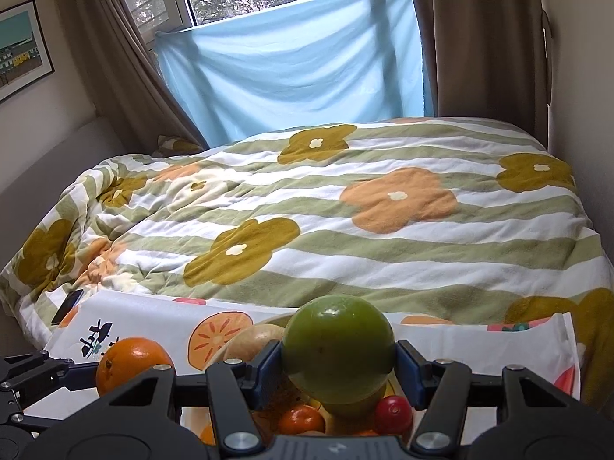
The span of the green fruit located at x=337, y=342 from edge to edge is 1.8 inches.
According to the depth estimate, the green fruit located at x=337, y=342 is 4.7 inches from the camera.
